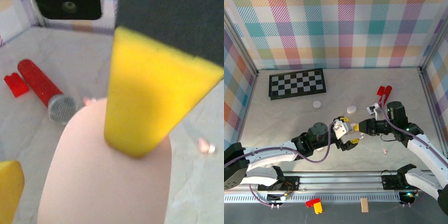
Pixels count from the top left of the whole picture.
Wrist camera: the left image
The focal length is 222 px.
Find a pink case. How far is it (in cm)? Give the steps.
Location: (108, 179)
Opposite edges: (51, 160), (171, 160)
Size in pixels = 171 - 51 = 120 px
Actual size ~ 3.9 cm
Depth = focal length * actual size / size in pixels = 222 * 3.9 / 120 = 7.2 cm
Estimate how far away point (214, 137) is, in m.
0.343
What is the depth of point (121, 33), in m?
0.061
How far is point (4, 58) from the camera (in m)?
0.601
